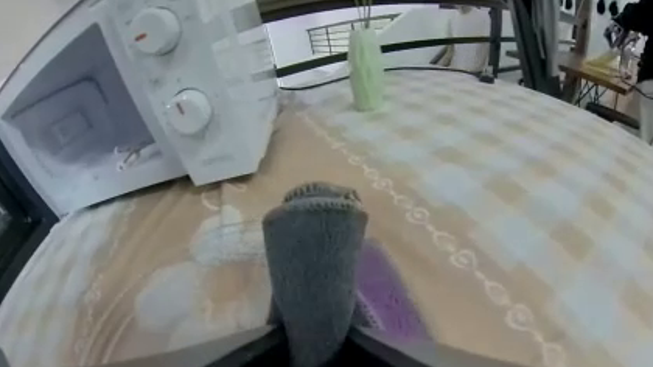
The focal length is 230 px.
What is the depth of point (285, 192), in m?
0.230
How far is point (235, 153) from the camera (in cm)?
22.9
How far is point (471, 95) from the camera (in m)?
0.353
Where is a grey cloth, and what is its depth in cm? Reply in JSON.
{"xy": [316, 232], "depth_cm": 8.2}
